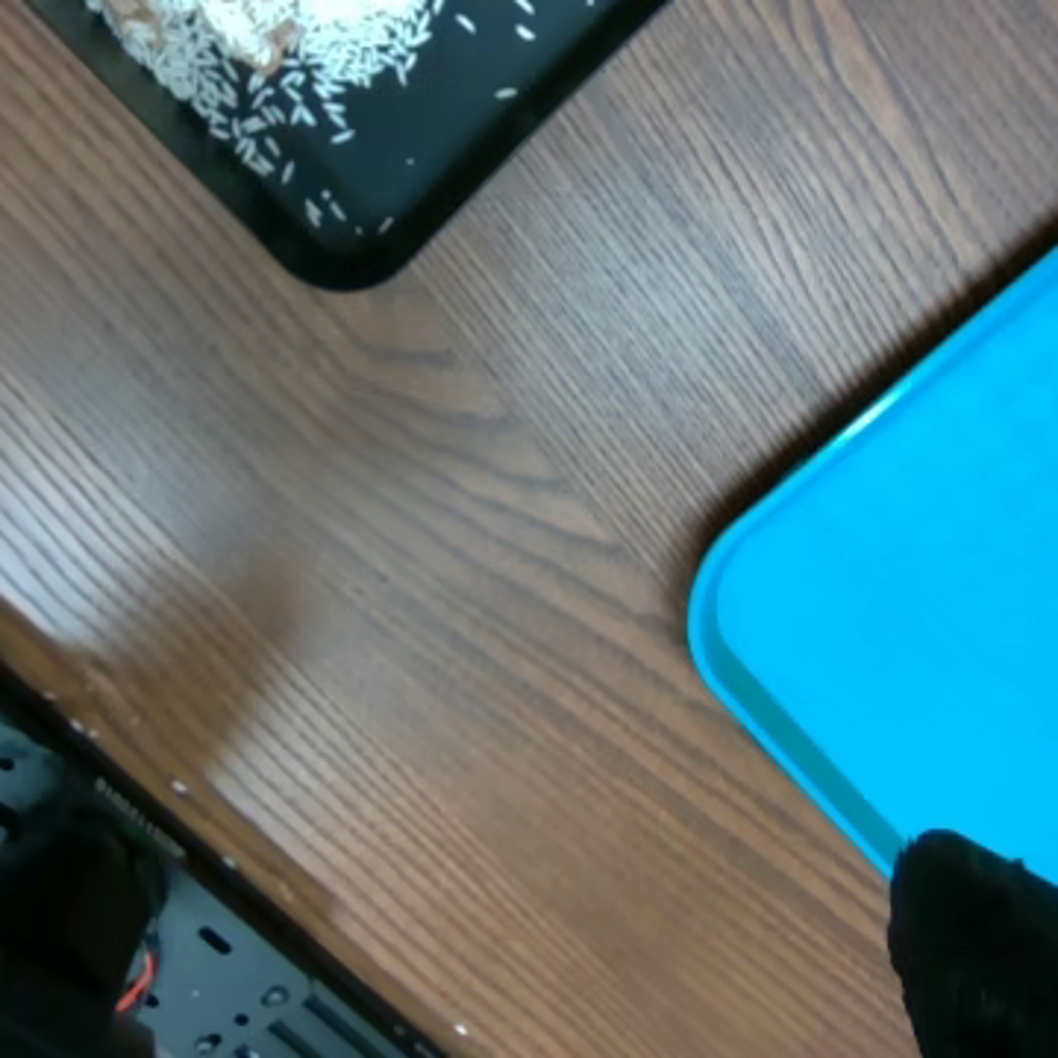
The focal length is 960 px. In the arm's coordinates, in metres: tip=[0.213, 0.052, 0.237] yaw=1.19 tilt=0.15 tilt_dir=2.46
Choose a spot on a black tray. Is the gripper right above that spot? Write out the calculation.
Black tray: pixel (436, 130)
Spot straight below the gripper: (413, 404)
Gap right in the picture ≈ 0.006 m
Gap up in the picture ≈ 0.089 m
Picture right, in the arm's axes = (cos(yaw), sin(yaw)) = (cos(1.19), sin(1.19)) = (0.372, 0.928)
Picture up, in the arm's axes = (-sin(yaw), cos(yaw)) = (-0.928, 0.372)
Move = gap right × picture right + gap up × picture up = 0.006 × (0.372, 0.928) + 0.089 × (-0.928, 0.372) = (-0.080, 0.039) m
New position = tip + move = (0.213, 0.052) + (-0.080, 0.039) = (0.133, 0.091) m
Length of the move = √((-0.080)² + 0.039²) = 0.089 m
Lined up (within 0.02 m)? 0.089 ≥ 0.02, so no
